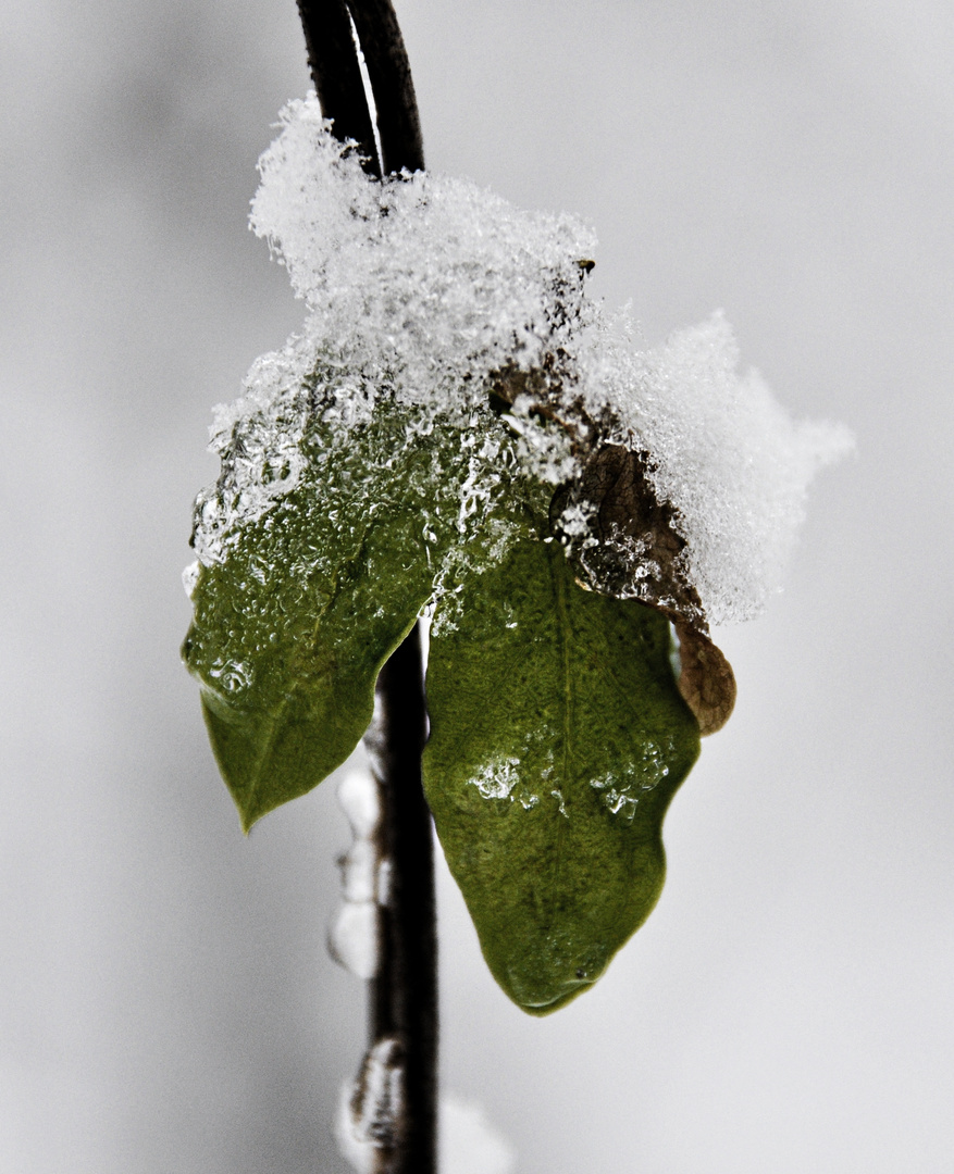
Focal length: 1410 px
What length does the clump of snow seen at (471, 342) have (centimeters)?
4.5 cm
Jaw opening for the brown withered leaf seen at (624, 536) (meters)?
0.008 m
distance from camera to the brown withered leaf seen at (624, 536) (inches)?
4.0 in
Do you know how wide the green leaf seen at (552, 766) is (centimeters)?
2.0 cm
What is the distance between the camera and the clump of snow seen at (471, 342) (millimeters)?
101 mm
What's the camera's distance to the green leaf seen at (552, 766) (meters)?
0.105 m
